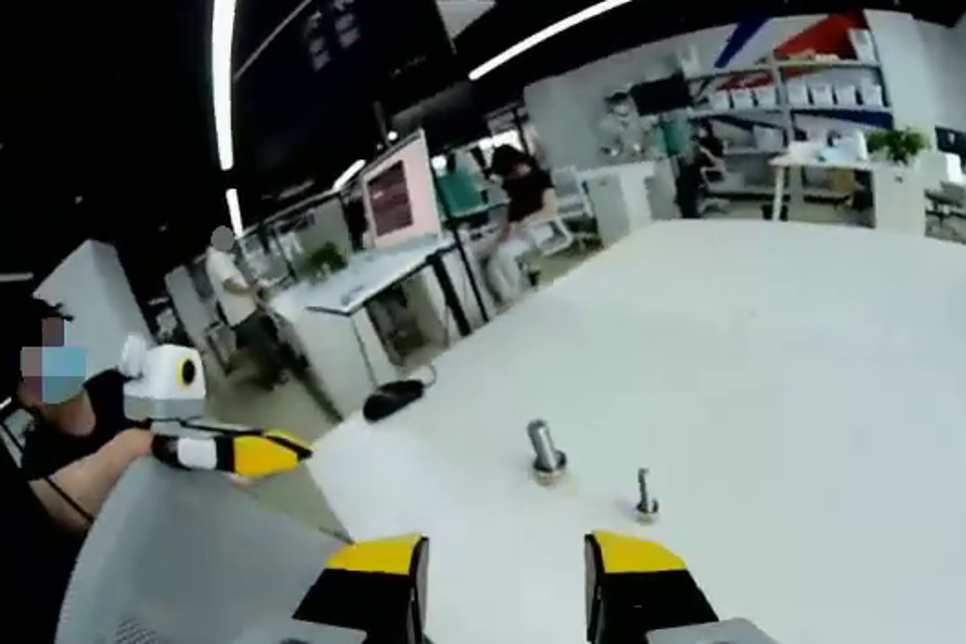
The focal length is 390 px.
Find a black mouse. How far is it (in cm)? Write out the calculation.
Location: (389, 397)
Opposite edges: (364, 413), (419, 380)
Size in pixels = √((419 - 364)² + (413 - 380)²) = 64 px
Actual size ≈ 10.5 cm
Depth = focal length × actual size / size in pixels = 390 × 10.5 / 64 = 64.0 cm
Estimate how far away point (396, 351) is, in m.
2.824
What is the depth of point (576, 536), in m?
0.305
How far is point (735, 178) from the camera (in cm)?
386.7
